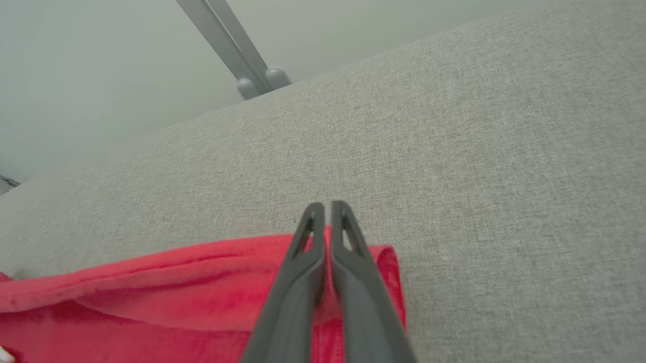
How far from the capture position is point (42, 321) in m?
0.250

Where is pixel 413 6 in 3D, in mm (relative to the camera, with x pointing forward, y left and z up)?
(528, -150, 291)

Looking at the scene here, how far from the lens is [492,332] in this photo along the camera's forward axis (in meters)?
0.142

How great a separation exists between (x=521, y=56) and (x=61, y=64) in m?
0.829

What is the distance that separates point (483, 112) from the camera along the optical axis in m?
0.215

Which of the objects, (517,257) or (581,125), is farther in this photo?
(581,125)

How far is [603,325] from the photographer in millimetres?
129

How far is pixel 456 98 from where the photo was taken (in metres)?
0.232

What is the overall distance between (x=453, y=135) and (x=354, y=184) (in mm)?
74

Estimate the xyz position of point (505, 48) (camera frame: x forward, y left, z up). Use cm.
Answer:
(24.6, -14.1, 10.3)

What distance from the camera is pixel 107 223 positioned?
11.78 inches

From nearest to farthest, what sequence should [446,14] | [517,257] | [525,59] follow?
[517,257]
[525,59]
[446,14]

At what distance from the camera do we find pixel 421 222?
0.184 metres

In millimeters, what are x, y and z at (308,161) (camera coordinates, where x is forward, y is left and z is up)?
(246, 11, 15)

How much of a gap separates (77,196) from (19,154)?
83.9 centimetres

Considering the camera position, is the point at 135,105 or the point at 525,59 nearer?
the point at 525,59

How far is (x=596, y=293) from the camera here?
0.137 metres

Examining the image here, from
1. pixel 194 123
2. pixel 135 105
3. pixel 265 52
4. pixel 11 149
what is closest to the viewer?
pixel 194 123

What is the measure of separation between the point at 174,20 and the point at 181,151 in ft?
1.192

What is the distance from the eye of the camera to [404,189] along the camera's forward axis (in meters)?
0.200

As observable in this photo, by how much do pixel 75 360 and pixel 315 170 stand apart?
223mm

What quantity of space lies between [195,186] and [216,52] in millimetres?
432

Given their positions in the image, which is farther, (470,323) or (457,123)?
(457,123)
